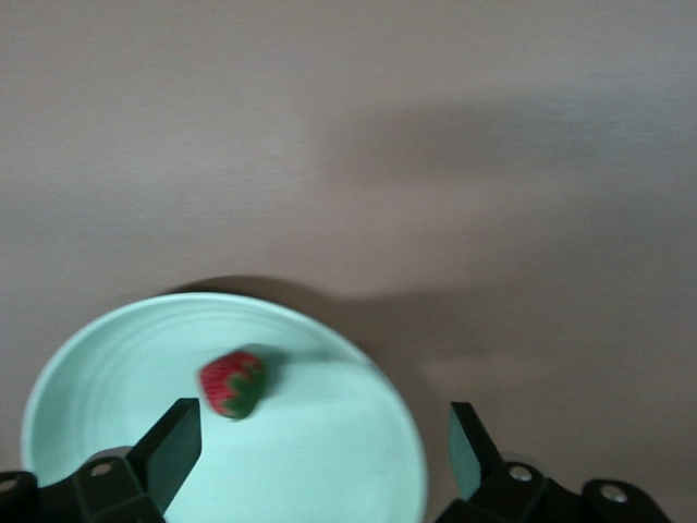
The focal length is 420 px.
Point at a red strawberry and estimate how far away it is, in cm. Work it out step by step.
Pixel: (233, 380)
Opposite edges: (207, 399), (265, 371)
Apparent size = sqrt((265 - 207)^2 + (399 - 371)^2) = 64 px
Physical size ≈ 2.8 cm
Distance from the camera = focal length * physical size / apparent size = 420 * 2.8 / 64 = 18.4 cm
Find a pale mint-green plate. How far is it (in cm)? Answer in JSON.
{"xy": [328, 449], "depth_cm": 22.5}
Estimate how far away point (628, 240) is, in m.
0.197
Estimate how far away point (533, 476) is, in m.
0.103
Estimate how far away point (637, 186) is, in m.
0.191
